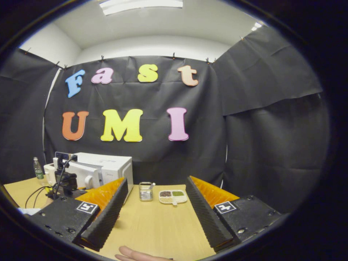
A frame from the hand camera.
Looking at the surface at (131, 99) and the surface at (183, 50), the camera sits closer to the surface at (131, 99).
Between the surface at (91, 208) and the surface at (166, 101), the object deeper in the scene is the surface at (166, 101).
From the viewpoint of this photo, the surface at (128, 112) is nine hundred seven millimetres away.
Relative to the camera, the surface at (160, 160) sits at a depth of eight hundred eighty millimetres.
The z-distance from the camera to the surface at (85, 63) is eight hundred forty-eight millimetres.
